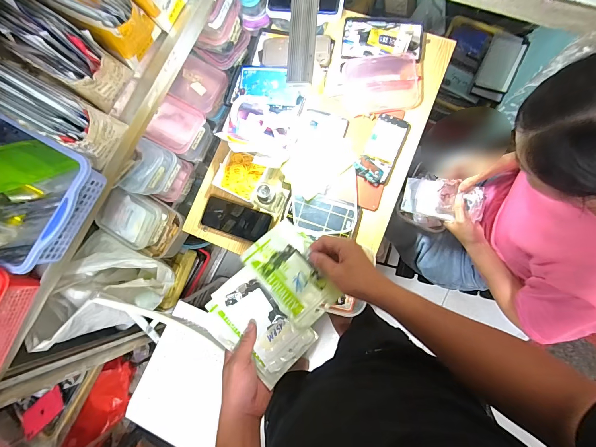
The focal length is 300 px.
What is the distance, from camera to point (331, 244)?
474 mm

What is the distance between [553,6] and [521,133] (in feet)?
1.510

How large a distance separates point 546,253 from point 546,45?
62.9 centimetres

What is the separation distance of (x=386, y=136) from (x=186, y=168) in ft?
1.791

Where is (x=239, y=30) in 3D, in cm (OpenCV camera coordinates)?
(-14.8, -49.0, 76.3)

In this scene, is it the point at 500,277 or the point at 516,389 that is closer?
the point at 516,389

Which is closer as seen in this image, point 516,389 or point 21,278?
point 516,389

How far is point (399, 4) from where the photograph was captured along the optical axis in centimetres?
113.0

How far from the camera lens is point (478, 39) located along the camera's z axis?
36.47 inches

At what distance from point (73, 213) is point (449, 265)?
803 mm

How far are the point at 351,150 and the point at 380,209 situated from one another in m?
0.150

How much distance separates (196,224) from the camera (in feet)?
2.358

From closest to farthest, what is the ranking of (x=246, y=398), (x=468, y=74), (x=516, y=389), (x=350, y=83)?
(x=516, y=389) < (x=246, y=398) < (x=350, y=83) < (x=468, y=74)

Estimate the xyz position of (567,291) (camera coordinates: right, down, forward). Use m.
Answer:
(0.413, 0.105, 0.462)

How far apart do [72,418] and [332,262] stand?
0.899m

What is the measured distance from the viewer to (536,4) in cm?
61.2

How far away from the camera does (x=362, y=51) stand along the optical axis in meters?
0.716

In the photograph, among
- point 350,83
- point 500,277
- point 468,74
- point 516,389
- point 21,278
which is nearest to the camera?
point 516,389

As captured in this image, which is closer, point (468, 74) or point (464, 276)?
point (464, 276)

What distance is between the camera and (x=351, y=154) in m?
0.688

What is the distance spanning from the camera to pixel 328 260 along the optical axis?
1.544 ft

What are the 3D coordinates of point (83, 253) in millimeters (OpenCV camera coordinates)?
(-564, 79, 794)

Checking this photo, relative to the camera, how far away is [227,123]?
2.215ft
